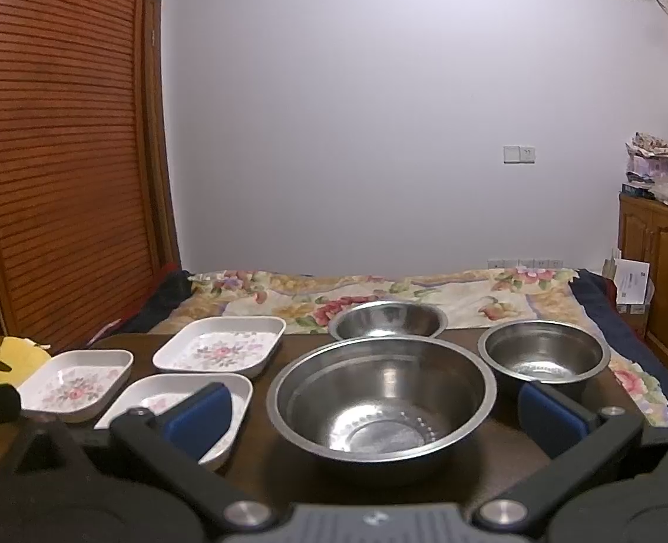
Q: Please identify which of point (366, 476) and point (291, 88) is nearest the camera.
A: point (366, 476)
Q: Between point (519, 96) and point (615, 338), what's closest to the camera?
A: point (615, 338)
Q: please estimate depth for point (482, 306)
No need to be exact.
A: around 1.3 m
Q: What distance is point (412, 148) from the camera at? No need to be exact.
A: around 2.1 m
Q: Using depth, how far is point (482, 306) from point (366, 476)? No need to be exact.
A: around 1.1 m
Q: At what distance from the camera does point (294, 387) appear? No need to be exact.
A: around 0.3 m
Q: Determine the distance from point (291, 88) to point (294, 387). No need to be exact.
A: around 2.1 m
